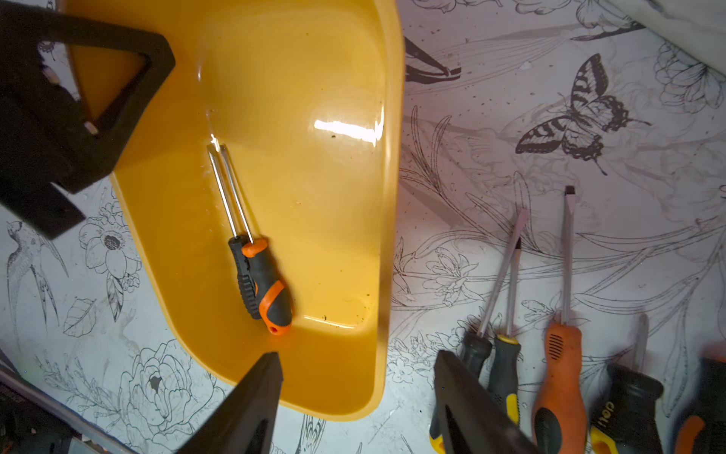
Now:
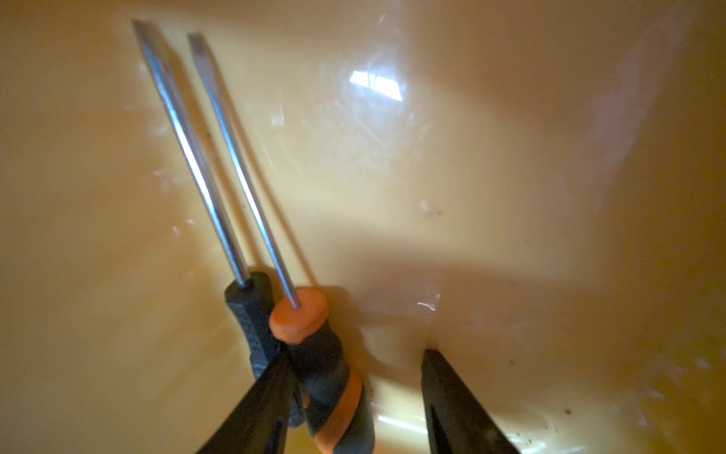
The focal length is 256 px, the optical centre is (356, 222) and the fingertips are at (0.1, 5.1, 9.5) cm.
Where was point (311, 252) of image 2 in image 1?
[259, 222]
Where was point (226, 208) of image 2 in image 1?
[231, 206]
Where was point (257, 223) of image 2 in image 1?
[241, 213]
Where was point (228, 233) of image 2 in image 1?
[232, 218]
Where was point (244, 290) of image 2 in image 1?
[236, 239]
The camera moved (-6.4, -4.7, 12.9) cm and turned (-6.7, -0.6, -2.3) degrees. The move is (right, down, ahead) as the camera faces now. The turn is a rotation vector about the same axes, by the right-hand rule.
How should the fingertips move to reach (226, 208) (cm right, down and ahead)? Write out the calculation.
Match in image 1: (231, 206)
Lens distortion: small, but non-square pixels can throw off triangulation
Estimated depth ~ 8.6 cm
Right of the camera = (x - centre x) * depth / focal length = (226 - 356) * 8.6 / 256 = -4.4 cm
Down from the camera = (y - centre y) * depth / focal length = (208 - 222) * 8.6 / 256 = -0.5 cm
From the fingertips = (right, down, depth) - fingertips = (-4.4, -0.5, 8.6) - (0.1, 5.1, 9.5) = (-4.5, -5.6, -0.9) cm
Between the fingers? no
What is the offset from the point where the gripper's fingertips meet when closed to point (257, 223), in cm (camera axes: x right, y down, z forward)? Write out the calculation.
Match in image 1: (241, 213)
Lens distortion: small, but non-square pixels can throw off triangulation
Estimated depth ~ 8.3 cm
Right of the camera = (x - centre x) * depth / focal length = (257 - 356) * 8.3 / 256 = -3.2 cm
Down from the camera = (y - centre y) * depth / focal length = (223 - 222) * 8.3 / 256 = 0.0 cm
From the fingertips = (right, down, depth) - fingertips = (-3.2, 0.0, 8.3) - (0.1, 5.1, 9.5) = (-3.3, -5.1, -1.2) cm
Between the fingers? no
